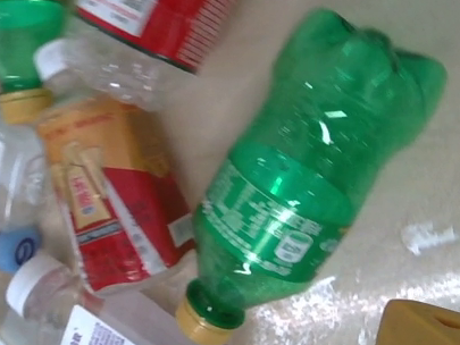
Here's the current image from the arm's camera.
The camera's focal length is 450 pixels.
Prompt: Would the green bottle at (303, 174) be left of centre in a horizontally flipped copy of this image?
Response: Yes.

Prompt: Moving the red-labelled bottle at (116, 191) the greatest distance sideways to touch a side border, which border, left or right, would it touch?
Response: Right.

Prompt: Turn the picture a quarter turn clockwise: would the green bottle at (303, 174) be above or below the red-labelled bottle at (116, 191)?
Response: Below.

